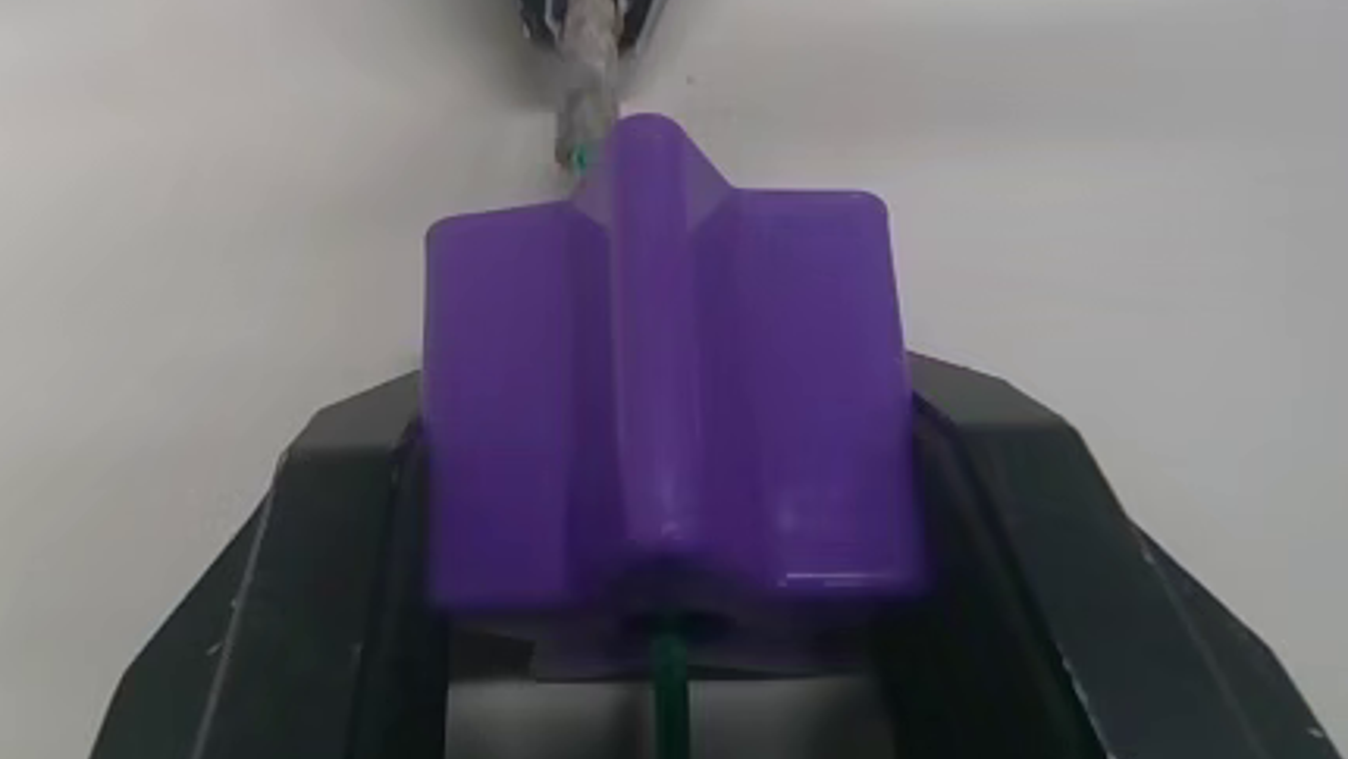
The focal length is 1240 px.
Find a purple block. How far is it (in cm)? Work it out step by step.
Pixel: (672, 390)
Edge pixels: (657, 116), (679, 611)
Span in pixels = sqrt((679 - 657)^2 + (611 - 116)^2) = 495 px
True span: about 3.1 cm
Distance from the camera = focal length * true span / span in pixels = 1240 * 3.1 / 495 = 7.8 cm
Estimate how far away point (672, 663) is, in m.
0.080
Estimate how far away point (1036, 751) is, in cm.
6.1
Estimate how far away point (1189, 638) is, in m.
0.062
